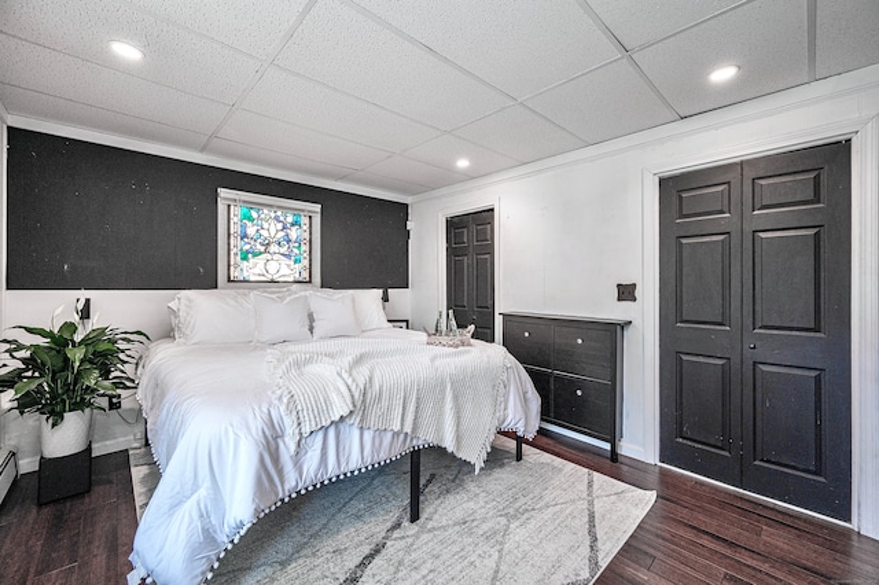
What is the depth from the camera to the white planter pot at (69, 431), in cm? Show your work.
Edges: (40, 434), (90, 434)
Physical size across the view ~ 29.7 cm
Size in the image = 90 - 40 = 50 px
Focal length ~ 390 px
Distance from the camera = focal length * physical size / size in the image = 390 * 29.7 / 50 = 231.7 cm
